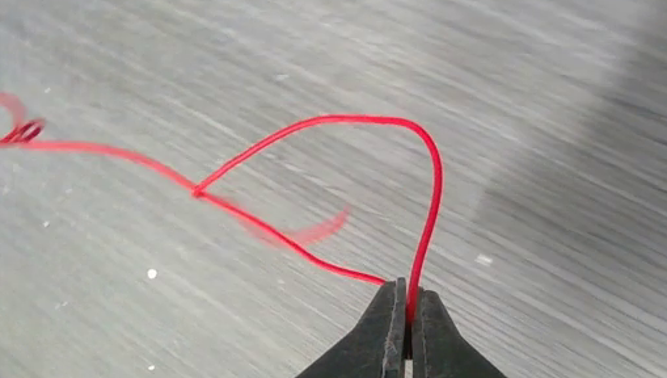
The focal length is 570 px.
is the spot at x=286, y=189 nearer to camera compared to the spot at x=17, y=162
Yes.
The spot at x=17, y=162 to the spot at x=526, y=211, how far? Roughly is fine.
About 27 cm.
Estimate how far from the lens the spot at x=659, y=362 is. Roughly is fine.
About 15 cm.
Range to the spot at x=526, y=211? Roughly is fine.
About 17 cm.
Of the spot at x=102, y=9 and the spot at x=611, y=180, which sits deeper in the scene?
The spot at x=102, y=9.
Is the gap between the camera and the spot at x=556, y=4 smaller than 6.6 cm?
No.
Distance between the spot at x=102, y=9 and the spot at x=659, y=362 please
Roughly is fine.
About 24 cm.
